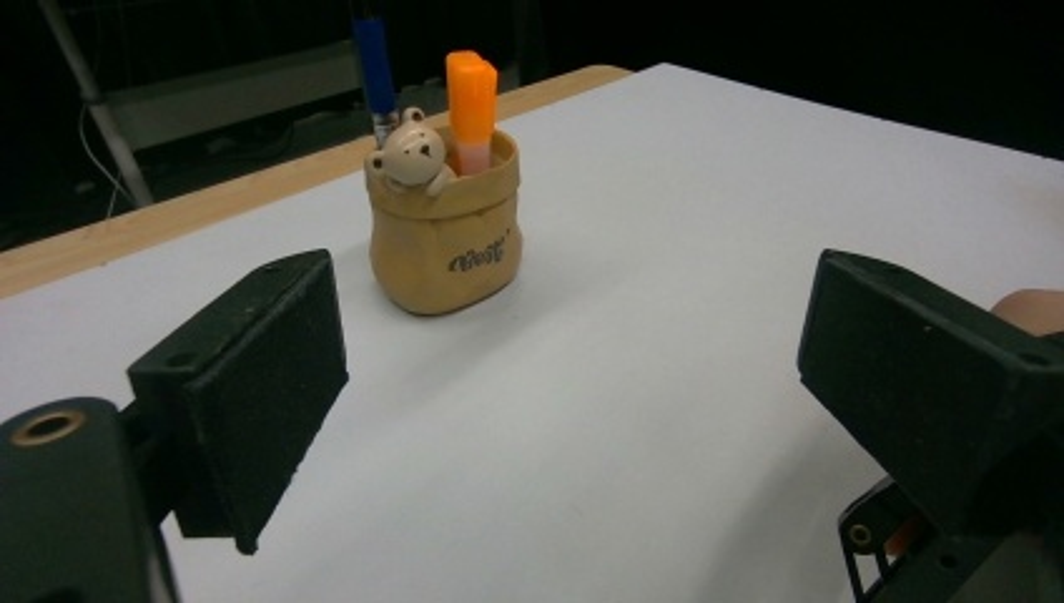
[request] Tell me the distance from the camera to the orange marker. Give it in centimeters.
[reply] 23.6
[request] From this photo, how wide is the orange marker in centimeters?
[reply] 2.1
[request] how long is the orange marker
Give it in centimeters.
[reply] 5.4
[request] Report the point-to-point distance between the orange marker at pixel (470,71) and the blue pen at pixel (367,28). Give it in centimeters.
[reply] 4.5
